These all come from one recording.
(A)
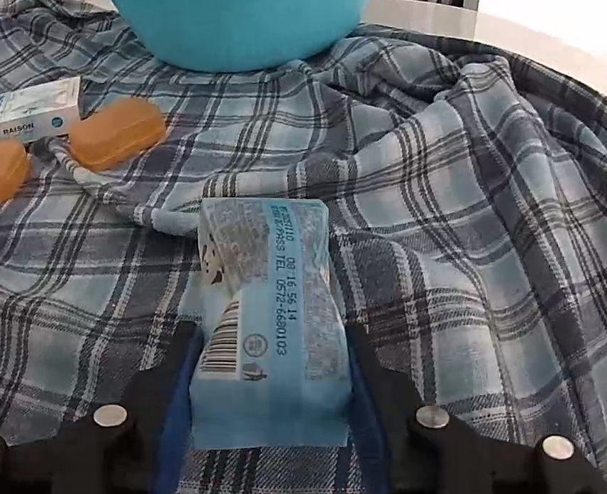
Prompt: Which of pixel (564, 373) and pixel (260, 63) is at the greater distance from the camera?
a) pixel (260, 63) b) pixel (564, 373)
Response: a

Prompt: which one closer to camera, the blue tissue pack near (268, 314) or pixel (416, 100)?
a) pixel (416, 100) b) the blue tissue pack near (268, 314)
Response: b

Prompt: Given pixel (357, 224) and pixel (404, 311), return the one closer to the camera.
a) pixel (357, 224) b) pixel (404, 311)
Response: b

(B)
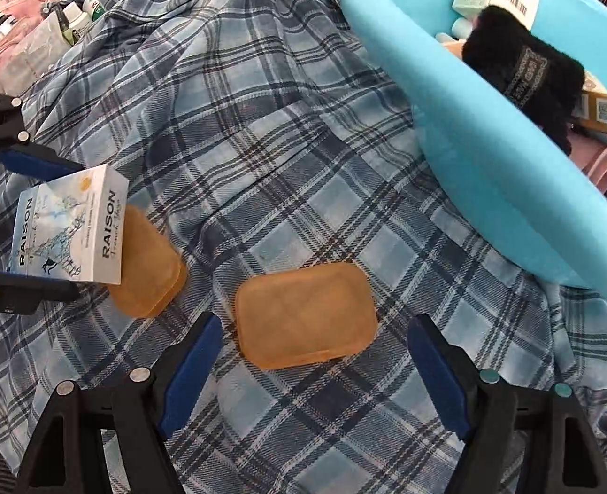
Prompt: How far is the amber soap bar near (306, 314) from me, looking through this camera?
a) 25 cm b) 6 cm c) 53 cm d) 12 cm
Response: d

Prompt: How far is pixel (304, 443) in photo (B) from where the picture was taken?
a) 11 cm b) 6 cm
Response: a

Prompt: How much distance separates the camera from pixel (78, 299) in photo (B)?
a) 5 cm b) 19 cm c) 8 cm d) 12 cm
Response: d

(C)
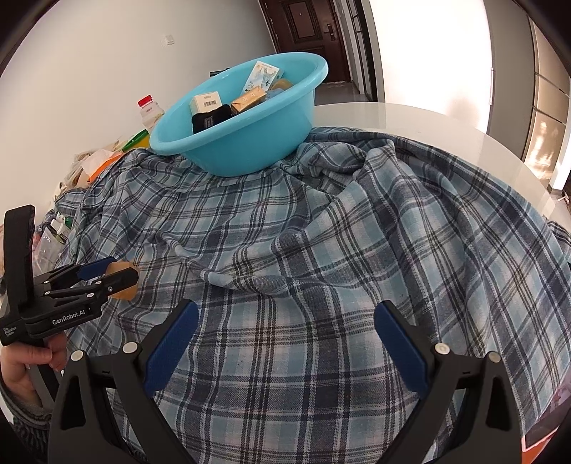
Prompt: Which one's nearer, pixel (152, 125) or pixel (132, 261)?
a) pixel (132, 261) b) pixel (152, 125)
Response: a

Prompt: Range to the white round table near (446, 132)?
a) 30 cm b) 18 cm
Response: a

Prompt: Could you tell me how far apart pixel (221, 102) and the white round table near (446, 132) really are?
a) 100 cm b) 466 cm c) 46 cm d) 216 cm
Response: c

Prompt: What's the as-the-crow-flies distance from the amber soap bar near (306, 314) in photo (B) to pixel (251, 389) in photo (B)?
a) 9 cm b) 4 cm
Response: b

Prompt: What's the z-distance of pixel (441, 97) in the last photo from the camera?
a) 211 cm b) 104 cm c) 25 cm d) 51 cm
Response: b

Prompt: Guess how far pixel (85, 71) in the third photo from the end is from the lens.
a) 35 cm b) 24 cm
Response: a

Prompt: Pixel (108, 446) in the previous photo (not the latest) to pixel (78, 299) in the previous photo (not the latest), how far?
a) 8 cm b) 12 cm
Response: a

